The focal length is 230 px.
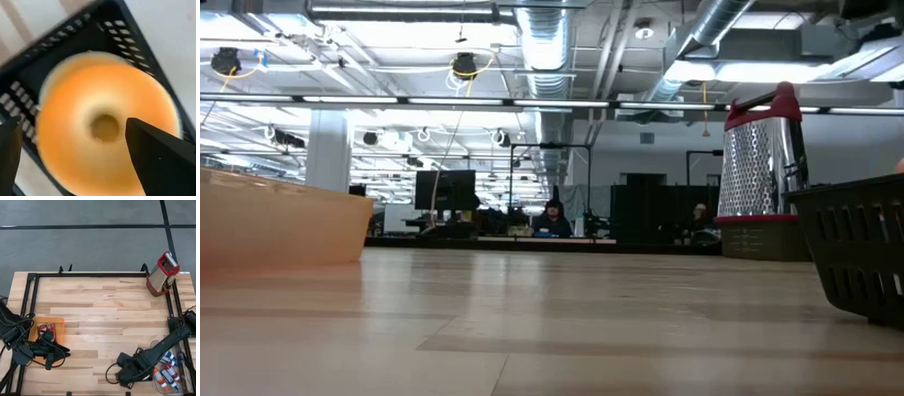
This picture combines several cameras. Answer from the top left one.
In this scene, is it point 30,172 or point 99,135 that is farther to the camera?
point 30,172

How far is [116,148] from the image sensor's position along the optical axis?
0.120m

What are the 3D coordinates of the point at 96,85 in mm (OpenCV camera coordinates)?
(-1, -7, 118)

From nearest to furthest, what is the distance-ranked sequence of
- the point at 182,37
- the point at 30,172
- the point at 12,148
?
1. the point at 12,148
2. the point at 182,37
3. the point at 30,172

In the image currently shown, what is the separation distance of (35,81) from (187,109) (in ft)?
0.472

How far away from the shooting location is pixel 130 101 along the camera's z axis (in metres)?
0.120

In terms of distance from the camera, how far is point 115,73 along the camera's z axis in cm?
11.9

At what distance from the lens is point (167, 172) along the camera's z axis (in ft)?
0.262

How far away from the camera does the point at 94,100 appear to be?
0.119m

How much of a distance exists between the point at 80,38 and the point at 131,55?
4.6cm

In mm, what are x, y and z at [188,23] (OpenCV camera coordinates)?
(73, -62, 200)

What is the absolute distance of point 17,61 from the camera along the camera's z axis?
0.464 ft

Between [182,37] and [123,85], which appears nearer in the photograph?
[123,85]

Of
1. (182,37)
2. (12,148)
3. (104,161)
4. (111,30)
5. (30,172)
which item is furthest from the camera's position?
(30,172)

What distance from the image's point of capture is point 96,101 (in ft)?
0.391

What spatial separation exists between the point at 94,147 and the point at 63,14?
118 millimetres

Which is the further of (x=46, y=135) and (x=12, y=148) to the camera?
(x=46, y=135)

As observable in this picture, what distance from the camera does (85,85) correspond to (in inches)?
4.67

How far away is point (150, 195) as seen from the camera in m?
0.091

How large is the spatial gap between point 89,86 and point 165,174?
0.055m

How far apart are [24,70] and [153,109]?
12.1cm

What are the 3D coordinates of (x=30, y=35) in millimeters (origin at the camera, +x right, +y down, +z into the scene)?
(-58, -54, 186)

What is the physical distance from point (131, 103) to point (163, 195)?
0.048m
